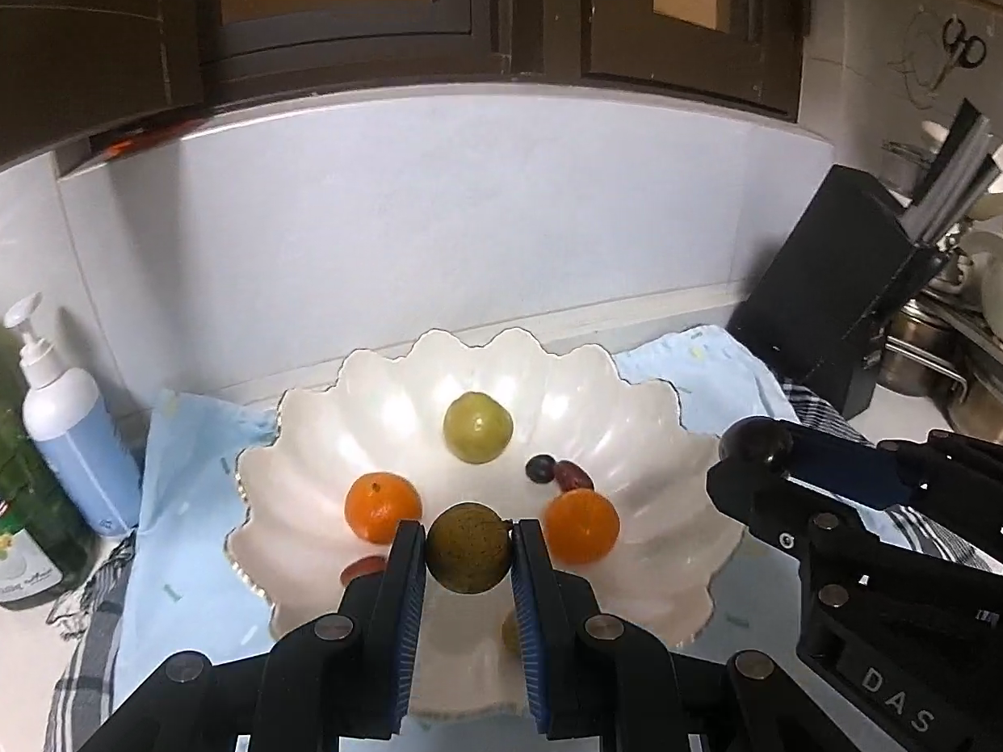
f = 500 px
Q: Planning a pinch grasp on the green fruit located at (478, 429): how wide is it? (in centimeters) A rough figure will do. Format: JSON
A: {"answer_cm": 5}
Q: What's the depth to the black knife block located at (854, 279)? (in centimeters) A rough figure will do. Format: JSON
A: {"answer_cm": 32}
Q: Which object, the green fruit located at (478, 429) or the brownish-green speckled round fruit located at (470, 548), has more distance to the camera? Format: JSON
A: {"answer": "green fruit"}
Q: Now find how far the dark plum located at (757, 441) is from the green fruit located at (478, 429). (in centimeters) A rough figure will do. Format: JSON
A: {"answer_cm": 21}
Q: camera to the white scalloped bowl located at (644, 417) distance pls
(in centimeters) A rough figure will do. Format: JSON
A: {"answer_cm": 32}
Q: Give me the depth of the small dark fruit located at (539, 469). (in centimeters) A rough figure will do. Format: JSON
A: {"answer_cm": 33}
